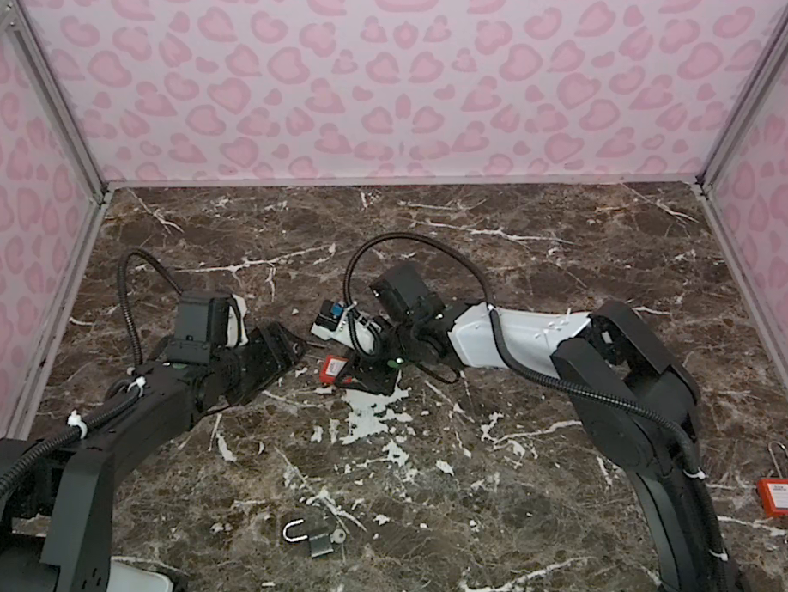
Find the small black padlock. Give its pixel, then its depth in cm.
(320, 545), 81.1 cm
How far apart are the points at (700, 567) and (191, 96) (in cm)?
97.8
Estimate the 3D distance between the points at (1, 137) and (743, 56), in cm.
119.4
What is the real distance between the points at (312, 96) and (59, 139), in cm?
45.5
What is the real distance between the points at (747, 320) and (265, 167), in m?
0.878
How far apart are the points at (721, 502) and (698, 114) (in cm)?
66.3
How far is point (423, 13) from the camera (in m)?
1.007
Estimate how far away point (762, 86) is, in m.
1.072
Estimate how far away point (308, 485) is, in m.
0.871
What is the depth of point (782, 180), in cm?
107.6
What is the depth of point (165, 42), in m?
1.038
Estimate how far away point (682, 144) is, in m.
1.213
